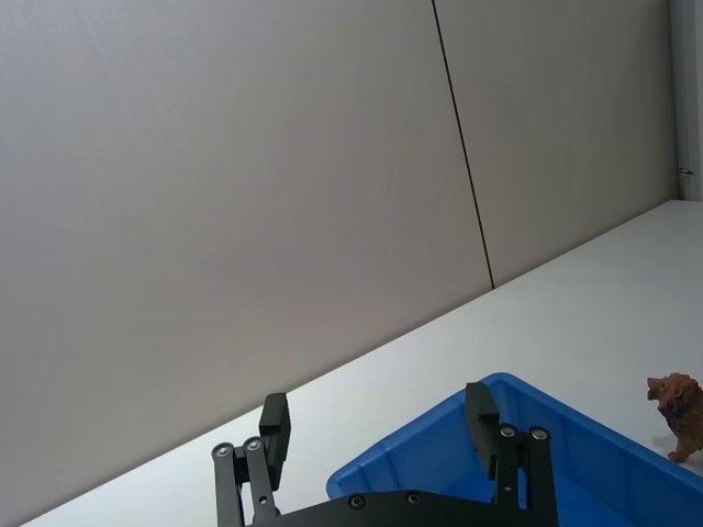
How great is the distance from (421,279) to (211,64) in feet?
1.280

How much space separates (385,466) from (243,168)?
0.356 metres

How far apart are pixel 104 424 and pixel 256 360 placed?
186 millimetres

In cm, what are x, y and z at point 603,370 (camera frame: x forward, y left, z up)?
(43.9, -25.6, -11.6)

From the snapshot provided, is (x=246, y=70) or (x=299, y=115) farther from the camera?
(x=299, y=115)

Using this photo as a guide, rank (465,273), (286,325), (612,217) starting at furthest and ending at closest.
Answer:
(612,217) → (465,273) → (286,325)

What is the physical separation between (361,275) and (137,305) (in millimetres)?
280

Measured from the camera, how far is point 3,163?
1.387 feet

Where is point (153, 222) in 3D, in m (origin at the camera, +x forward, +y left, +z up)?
(0.484, 0.225, 0.039)

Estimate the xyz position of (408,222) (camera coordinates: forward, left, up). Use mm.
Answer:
(609, -77, 49)

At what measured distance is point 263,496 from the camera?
142 millimetres

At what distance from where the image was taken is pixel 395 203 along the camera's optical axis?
0.597m

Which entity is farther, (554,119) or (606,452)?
(554,119)

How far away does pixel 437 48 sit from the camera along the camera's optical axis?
576 millimetres

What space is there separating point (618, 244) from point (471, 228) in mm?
252

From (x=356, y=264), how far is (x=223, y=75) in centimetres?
28.2

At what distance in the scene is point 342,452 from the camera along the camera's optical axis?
44.1cm

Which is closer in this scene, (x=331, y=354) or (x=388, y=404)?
(x=388, y=404)

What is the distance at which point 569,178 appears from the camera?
27.62 inches

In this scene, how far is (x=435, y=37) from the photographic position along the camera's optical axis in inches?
22.53

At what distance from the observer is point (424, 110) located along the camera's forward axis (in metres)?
0.587

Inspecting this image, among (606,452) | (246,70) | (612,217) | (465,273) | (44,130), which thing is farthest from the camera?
(612,217)

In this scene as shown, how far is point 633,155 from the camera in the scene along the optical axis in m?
0.743
